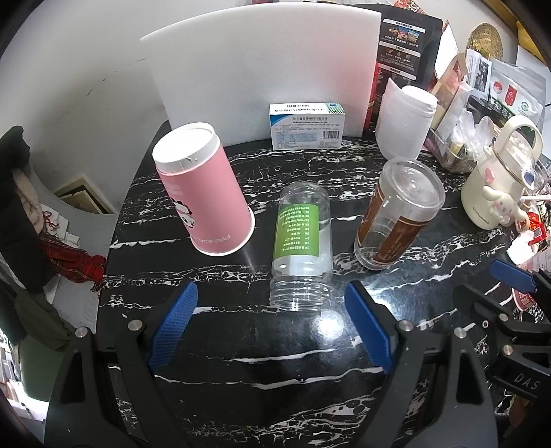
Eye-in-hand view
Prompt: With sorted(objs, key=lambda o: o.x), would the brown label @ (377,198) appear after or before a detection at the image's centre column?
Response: After.

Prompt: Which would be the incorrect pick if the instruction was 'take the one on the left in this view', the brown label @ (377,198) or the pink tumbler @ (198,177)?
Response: The brown label.

